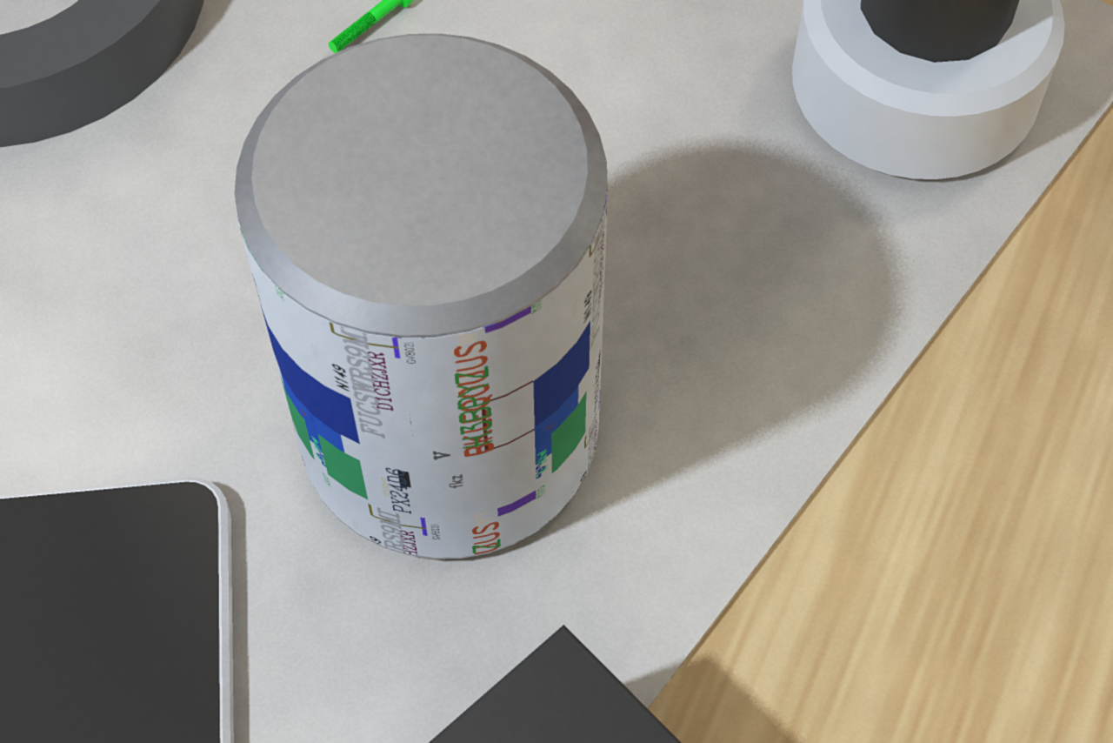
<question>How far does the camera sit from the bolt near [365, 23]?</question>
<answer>50.4 cm</answer>
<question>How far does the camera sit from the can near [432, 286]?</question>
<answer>33.4 cm</answer>
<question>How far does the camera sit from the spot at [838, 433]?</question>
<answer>44.3 cm</answer>
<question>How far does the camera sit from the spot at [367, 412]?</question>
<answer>36.4 cm</answer>
